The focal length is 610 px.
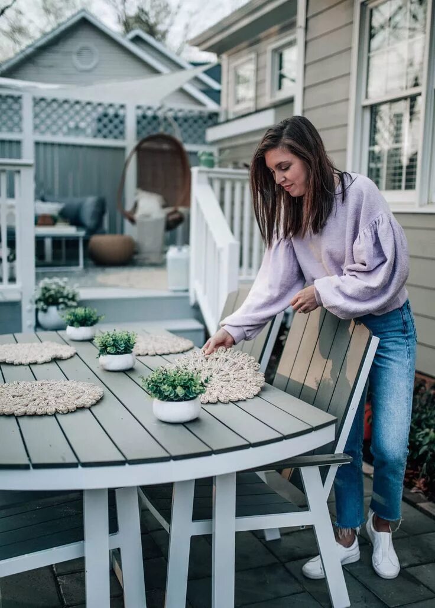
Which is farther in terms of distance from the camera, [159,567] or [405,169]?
[405,169]

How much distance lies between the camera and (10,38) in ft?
39.8

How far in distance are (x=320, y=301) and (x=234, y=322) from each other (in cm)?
39

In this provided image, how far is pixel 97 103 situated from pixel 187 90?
2.38m

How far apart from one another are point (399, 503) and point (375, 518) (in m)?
0.13

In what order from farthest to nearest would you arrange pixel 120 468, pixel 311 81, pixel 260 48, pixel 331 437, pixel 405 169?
pixel 260 48, pixel 311 81, pixel 405 169, pixel 331 437, pixel 120 468

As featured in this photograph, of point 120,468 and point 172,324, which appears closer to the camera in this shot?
point 120,468

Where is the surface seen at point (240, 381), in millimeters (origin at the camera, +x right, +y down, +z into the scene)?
(77, 260, 2043)

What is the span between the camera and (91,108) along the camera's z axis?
8.95m

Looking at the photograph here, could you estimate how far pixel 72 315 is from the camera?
2756 millimetres

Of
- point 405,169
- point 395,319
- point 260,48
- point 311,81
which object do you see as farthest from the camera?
point 260,48

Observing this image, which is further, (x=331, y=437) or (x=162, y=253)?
(x=162, y=253)

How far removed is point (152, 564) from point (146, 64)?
41.4 feet

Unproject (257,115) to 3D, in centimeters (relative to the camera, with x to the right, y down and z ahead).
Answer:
(47, -221, 708)

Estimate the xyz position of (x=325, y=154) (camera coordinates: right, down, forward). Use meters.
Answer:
(0.36, -0.50, 2.04)

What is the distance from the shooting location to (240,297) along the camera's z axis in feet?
9.12

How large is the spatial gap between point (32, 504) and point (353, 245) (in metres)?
1.40

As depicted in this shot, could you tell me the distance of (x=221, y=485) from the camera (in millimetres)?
1662

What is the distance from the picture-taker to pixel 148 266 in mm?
7445

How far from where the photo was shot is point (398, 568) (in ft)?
7.18

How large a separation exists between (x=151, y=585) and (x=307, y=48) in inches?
165

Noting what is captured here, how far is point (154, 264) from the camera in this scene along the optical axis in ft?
25.3

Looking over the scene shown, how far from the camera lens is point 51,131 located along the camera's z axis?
9.28 metres
